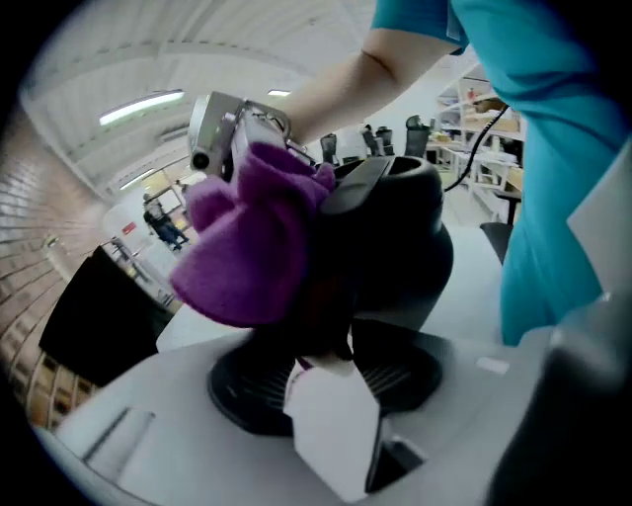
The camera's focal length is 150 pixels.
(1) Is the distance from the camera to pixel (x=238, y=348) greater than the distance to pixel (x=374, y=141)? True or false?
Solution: False
